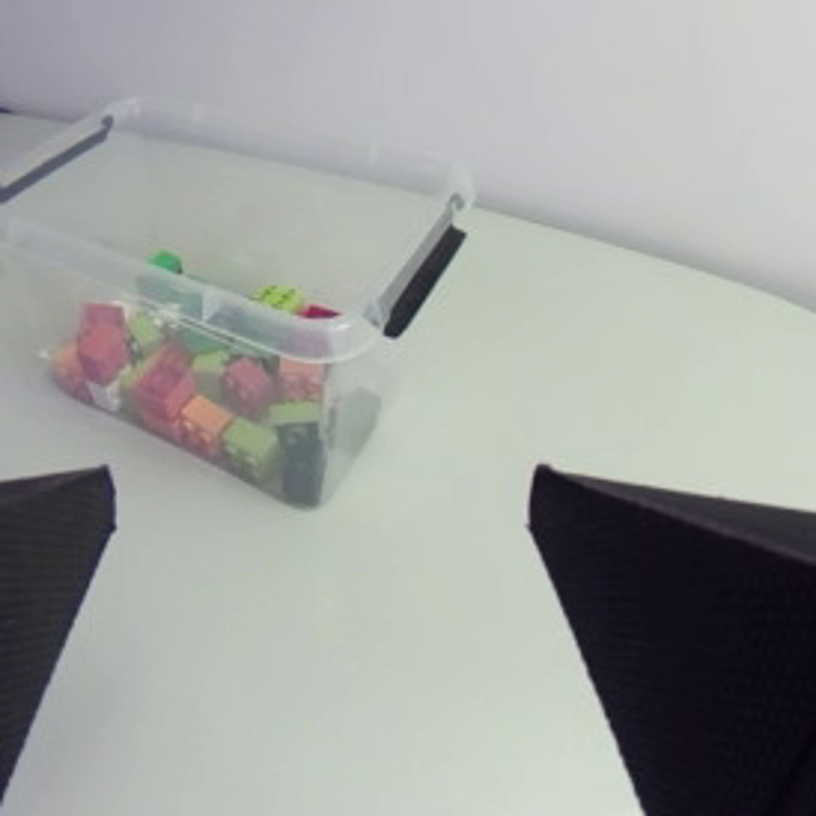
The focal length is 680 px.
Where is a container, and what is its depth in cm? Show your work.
Location: (215, 239)
Opposite edges: (125, 422), (248, 125)
Span in pixels = √((248 − 125)² + (422 − 125)²) = 321 px
Real span ≈ 22.9 cm
Distance from the camera = focal length × real span ÷ span in pixels = 680 × 22.9 ÷ 321 = 48.5 cm
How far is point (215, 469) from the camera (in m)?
0.446
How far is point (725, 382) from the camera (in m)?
0.507
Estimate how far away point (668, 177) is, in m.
0.611
